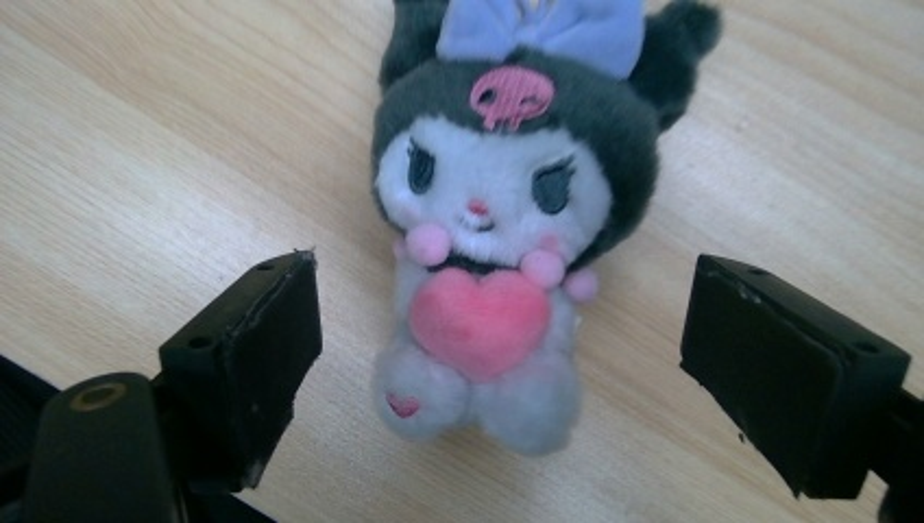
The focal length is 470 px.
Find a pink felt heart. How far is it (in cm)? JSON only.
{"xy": [480, 319], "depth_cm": 10.3}
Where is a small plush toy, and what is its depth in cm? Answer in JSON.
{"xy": [537, 88], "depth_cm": 10.7}
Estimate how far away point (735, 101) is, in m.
0.15
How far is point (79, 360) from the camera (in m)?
0.15
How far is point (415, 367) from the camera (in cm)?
10.6
